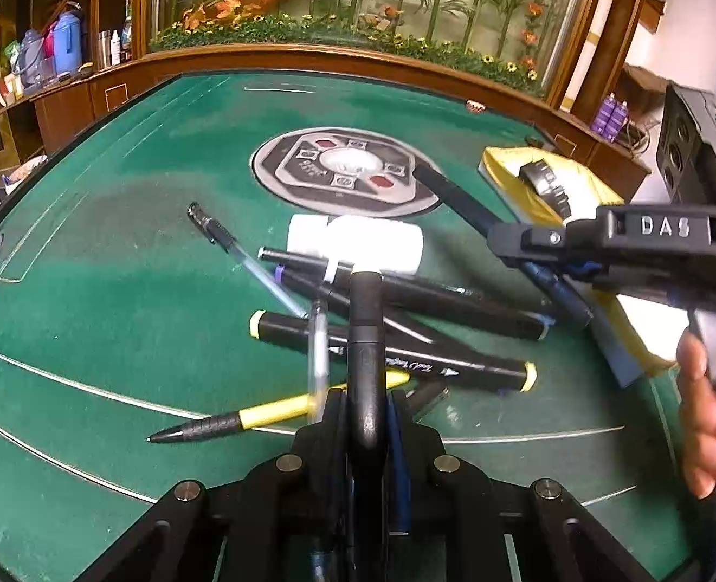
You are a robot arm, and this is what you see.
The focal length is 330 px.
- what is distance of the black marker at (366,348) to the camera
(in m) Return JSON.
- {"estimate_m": 0.116}
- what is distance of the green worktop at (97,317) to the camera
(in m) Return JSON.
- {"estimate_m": 0.158}
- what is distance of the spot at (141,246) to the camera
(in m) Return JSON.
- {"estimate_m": 0.202}
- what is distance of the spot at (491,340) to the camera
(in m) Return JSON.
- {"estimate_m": 0.195}
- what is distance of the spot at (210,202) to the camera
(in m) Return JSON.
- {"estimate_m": 0.243}
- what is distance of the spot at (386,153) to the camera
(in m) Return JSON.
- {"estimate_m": 0.346}
